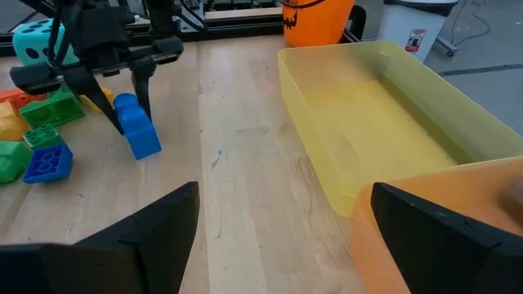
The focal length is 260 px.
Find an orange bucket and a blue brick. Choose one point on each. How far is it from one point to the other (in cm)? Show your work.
Orange bucket: pixel (315, 17), depth ~ 45.5 cm
Blue brick: pixel (50, 167), depth ~ 27.6 cm
Difference in the image plane ~ 40.0 cm
Depth difference = 45.5 - 27.6 = 17.9 cm
Distance = sqrt(difference in the image plane**2 + depth difference**2) = sqrt(40.0**2 + 17.9**2) = 43.8 cm
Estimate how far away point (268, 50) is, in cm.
52.0
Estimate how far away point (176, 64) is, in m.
0.481
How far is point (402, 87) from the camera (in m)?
0.383
